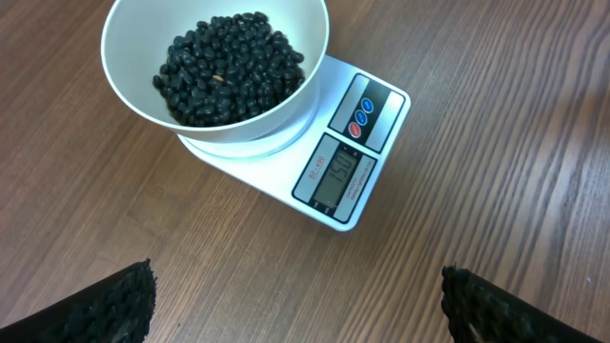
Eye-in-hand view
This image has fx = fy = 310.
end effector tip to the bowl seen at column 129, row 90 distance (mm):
207
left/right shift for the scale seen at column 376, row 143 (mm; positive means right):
66
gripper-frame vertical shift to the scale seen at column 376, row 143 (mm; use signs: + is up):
-31
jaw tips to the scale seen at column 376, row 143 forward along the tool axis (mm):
202
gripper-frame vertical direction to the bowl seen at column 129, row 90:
up
